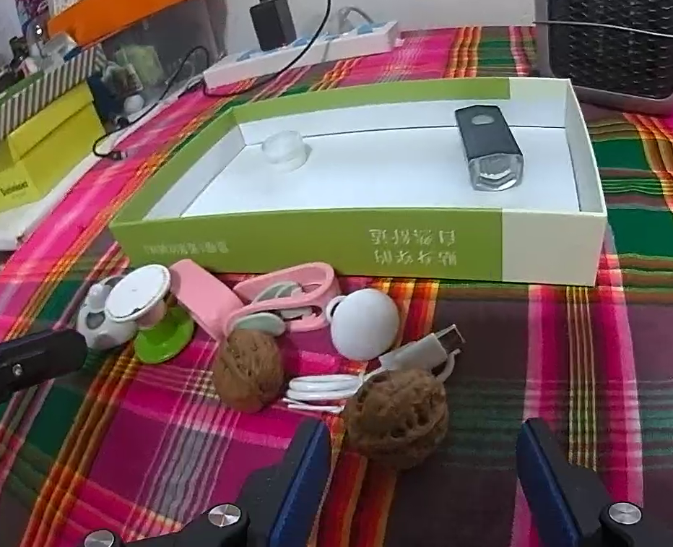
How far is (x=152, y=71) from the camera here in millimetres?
593

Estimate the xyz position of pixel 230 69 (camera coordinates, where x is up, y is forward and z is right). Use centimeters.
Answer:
(26.4, 52.5, -14.6)

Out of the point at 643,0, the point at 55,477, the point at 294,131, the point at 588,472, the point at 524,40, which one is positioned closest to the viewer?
the point at 588,472

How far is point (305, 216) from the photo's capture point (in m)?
0.174

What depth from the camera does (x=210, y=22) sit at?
2.253ft

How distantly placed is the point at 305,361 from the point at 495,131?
0.149m

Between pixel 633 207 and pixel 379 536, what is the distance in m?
0.186

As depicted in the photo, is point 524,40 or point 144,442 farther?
point 524,40

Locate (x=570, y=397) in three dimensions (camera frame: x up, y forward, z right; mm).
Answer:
(-39, 125, 74)

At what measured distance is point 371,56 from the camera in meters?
0.469

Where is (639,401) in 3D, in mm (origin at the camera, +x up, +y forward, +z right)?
(-40, 114, 96)

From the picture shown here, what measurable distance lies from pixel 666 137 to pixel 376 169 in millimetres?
188

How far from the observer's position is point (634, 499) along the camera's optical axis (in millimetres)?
93

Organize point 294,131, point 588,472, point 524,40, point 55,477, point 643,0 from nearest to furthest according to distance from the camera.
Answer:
point 588,472 → point 55,477 → point 643,0 → point 294,131 → point 524,40

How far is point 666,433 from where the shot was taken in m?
0.103

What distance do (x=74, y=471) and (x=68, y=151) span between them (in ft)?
1.586

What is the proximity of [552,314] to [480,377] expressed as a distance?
0.039m

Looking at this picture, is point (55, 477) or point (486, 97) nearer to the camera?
point (55, 477)

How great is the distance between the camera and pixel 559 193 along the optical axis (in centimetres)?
19.7

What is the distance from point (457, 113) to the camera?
24.1 centimetres

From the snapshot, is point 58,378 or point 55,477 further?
point 58,378

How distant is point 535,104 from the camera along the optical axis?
0.789 ft

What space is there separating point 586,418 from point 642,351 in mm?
36
